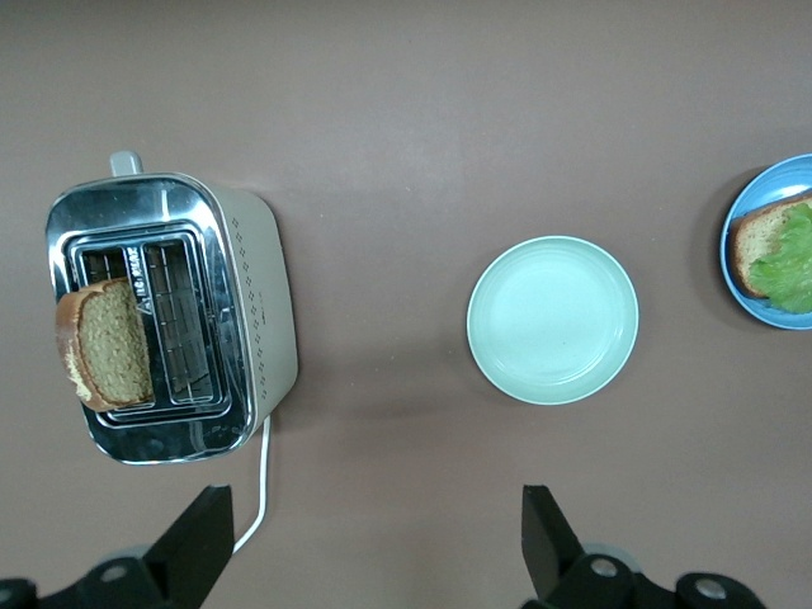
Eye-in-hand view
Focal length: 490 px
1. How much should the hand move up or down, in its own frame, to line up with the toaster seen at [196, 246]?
The gripper should go 93 millimeters up.
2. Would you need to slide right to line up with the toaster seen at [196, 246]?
No.
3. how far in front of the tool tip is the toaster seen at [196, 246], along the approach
It's 247 millimeters.
